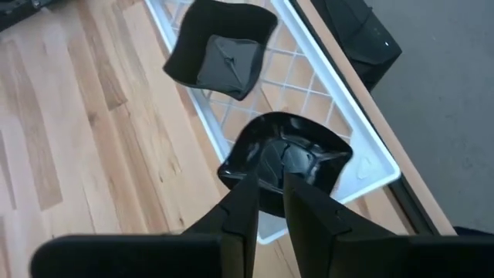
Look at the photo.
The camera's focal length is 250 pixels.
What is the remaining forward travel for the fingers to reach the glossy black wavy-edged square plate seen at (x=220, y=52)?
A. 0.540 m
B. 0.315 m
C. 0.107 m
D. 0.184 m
D
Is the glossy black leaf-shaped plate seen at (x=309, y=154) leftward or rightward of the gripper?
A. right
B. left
A
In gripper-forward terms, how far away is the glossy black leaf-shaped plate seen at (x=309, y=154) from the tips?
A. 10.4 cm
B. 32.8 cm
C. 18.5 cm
A
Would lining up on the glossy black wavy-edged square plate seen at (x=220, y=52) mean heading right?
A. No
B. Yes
A
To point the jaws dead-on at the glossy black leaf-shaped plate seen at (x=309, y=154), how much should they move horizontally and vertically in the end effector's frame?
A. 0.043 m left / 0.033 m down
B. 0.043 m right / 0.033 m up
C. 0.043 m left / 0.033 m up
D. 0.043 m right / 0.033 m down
D
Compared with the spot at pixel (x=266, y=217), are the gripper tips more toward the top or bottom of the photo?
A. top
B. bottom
A
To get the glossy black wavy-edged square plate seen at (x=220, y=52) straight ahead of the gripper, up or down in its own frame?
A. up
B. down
A
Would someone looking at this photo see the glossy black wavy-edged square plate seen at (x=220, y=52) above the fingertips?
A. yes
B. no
A
